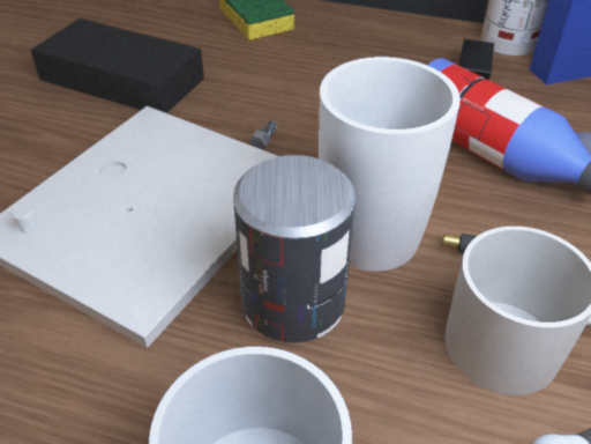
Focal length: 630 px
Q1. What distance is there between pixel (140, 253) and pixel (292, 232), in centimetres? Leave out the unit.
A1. 17

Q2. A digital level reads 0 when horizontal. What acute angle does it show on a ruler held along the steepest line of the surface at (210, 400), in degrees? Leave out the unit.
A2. 89

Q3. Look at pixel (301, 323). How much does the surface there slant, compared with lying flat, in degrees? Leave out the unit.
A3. 90

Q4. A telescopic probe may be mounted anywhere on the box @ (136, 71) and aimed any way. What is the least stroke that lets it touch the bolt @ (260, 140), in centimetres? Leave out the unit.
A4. 10

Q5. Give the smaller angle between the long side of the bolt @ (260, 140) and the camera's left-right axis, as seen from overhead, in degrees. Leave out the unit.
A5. 65

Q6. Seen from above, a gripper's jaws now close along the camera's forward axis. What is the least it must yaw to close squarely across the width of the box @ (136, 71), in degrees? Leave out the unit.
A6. 25

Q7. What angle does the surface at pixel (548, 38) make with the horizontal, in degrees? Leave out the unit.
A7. 90

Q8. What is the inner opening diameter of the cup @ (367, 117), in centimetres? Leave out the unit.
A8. 8

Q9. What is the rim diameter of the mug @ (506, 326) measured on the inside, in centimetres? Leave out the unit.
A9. 7

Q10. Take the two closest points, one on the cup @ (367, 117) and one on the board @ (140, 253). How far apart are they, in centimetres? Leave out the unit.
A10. 4

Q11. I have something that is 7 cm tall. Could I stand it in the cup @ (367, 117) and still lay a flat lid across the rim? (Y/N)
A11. Y

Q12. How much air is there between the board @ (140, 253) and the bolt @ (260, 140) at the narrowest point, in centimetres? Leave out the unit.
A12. 1

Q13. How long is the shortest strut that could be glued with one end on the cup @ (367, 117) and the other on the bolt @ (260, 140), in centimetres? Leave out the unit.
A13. 10

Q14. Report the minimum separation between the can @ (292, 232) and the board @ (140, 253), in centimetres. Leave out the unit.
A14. 3

